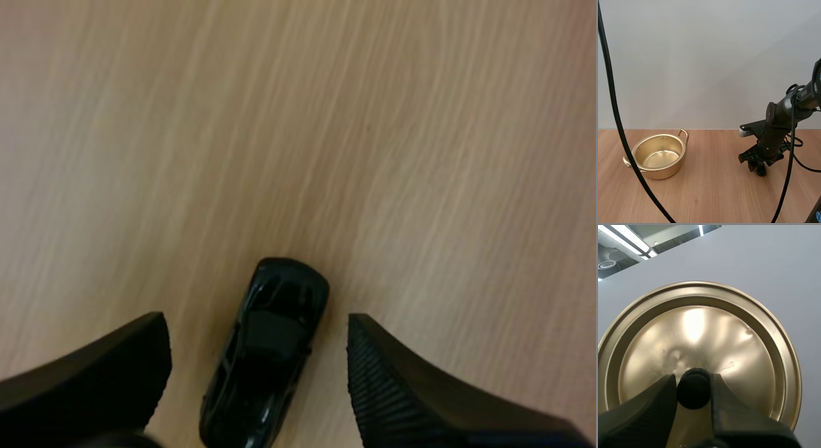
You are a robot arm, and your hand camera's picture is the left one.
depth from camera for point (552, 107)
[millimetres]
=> Roughly 139 mm from the viewpoint.
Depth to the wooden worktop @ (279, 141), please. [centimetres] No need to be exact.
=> Depth: 13 cm.
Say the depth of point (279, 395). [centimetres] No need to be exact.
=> Somewhere near 12 cm.
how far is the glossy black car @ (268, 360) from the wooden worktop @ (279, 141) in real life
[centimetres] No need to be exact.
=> Somewhere around 8 cm.
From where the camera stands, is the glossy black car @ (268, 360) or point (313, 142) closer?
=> That would be the glossy black car @ (268, 360).
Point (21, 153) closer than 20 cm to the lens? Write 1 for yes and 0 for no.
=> 1
